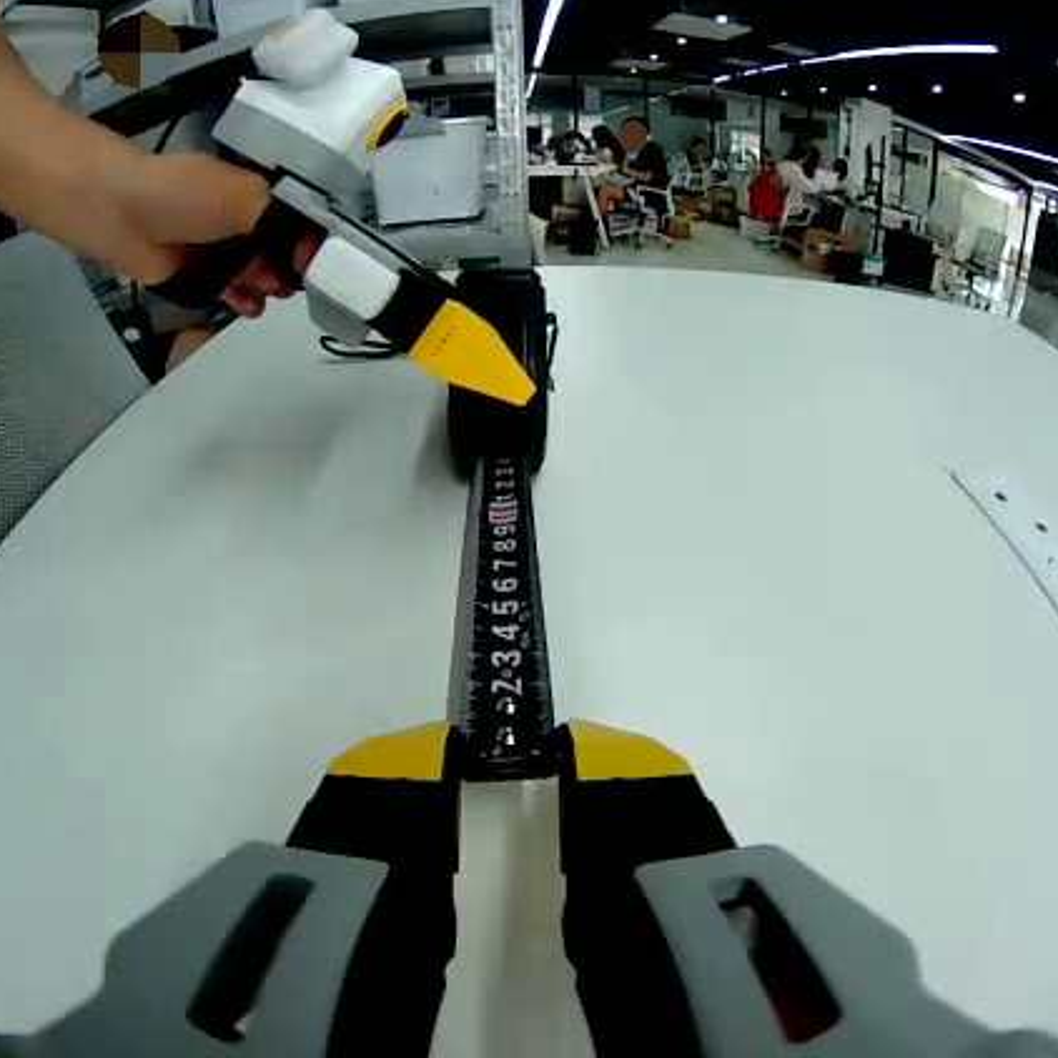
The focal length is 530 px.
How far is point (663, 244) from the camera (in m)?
4.195
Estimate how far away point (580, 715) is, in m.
0.145
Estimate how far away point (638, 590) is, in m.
0.186
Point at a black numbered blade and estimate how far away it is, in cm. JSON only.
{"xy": [502, 668], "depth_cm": 13.0}
